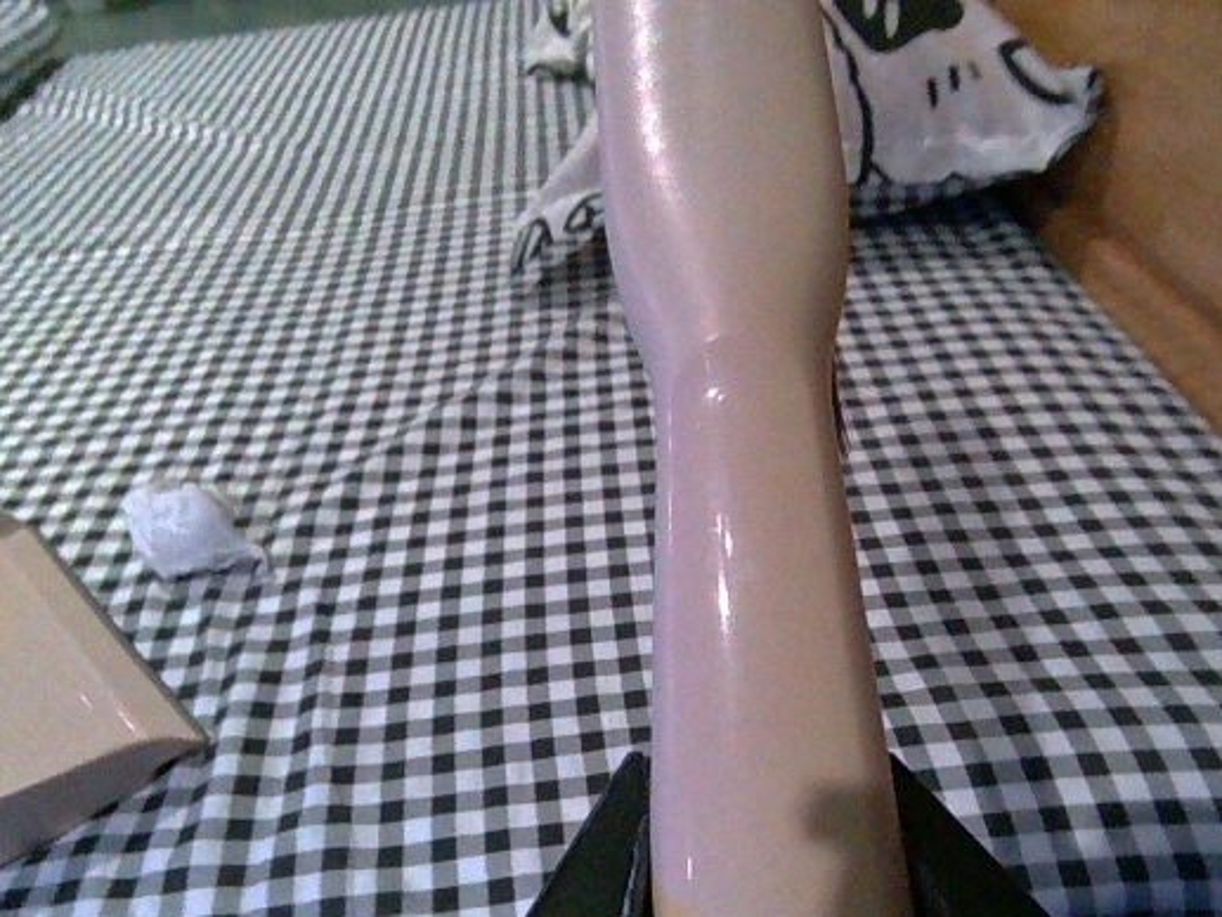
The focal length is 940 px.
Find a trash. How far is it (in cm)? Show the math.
Position in the image: (187, 528)
Opposite edges: (193, 482), (196, 572)
Apparent size = √((196 - 193)² + (572 - 482)²) = 90 px
Real size ≈ 4.8 cm
Distance = focal length · real size / apparent size = 940 · 4.8 / 90 = 50.1 cm
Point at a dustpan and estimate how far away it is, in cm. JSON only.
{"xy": [8, 686], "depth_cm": 46.3}
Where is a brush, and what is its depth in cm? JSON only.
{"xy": [741, 473], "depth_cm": 10.0}
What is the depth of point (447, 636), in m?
0.465
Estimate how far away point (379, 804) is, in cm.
40.1
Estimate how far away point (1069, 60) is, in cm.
63.6
